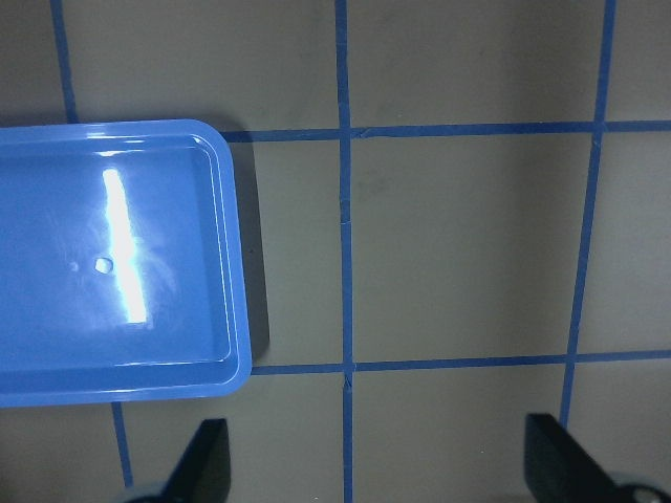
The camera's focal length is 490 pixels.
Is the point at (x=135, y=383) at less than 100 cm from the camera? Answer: Yes.
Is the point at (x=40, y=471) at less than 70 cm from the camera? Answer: Yes.
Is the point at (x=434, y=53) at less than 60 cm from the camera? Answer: Yes.
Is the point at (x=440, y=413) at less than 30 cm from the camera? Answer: No.
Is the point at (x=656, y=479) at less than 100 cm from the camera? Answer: Yes.
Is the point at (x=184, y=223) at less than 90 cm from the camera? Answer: Yes.
